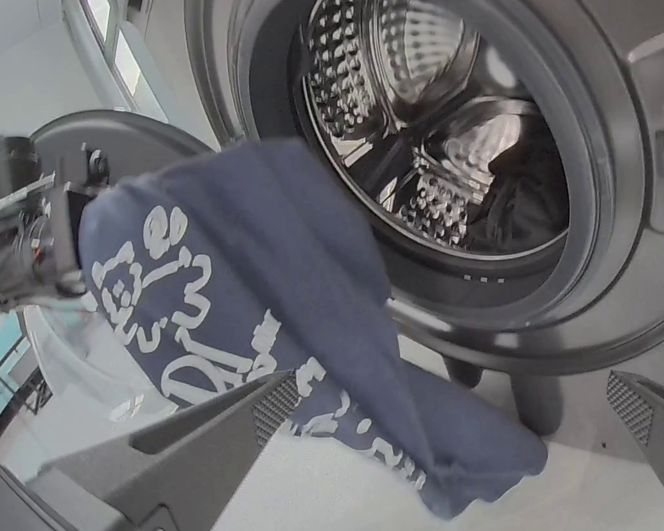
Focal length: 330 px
(1) How far off is the point at 614,365 from whoever took this picture?
Solution: 7.6 inches
(2) Could you work out the distance between the point at 614,365 and the point at 451,305?
Solution: 6.2 inches
(3) Looking from the camera, how much further away is the point at 451,305 than the point at 634,178?
Solution: 8.1 inches
(4) So how far away from us is the point at 398,291 in this picture?
Solution: 13.9 inches
(5) what depth is the point at 431,31 at
Solution: 15.1 inches
